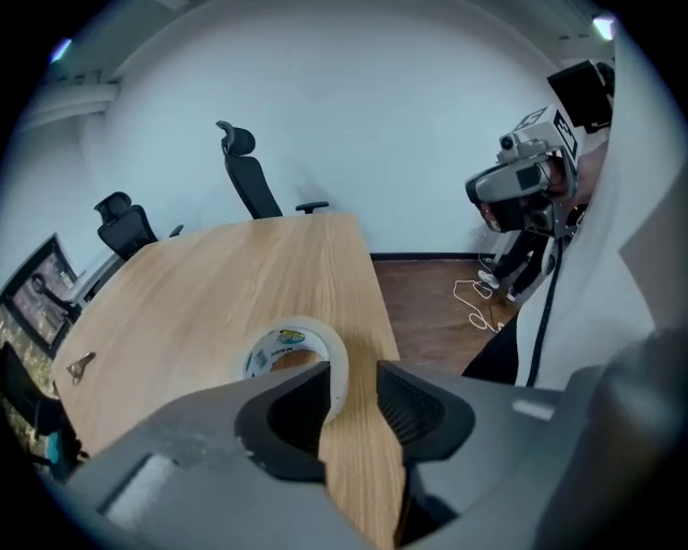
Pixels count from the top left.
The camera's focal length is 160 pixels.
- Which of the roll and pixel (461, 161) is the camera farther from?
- pixel (461, 161)
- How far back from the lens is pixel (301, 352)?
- 183 mm
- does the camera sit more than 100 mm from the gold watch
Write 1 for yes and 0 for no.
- not found
